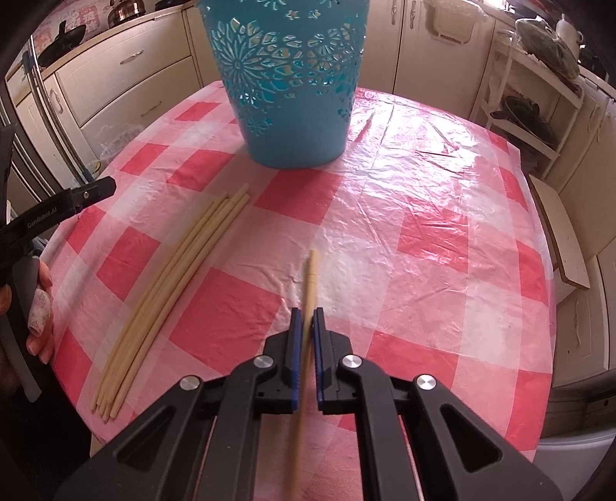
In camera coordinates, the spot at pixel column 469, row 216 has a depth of 16.1 centimeters.
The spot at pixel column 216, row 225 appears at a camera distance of 16.5 centimeters.
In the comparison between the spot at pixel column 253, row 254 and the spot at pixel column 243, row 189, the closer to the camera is the spot at pixel column 253, row 254.
